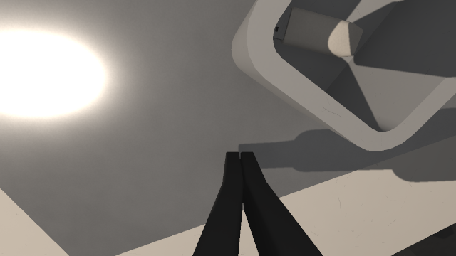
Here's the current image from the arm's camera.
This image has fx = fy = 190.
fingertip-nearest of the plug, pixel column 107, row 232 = plug
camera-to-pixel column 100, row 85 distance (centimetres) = 11
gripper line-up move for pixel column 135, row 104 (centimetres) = left by 6 and up by 4
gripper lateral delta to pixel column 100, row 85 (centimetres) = left by 8
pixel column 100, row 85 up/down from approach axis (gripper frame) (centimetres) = up by 5
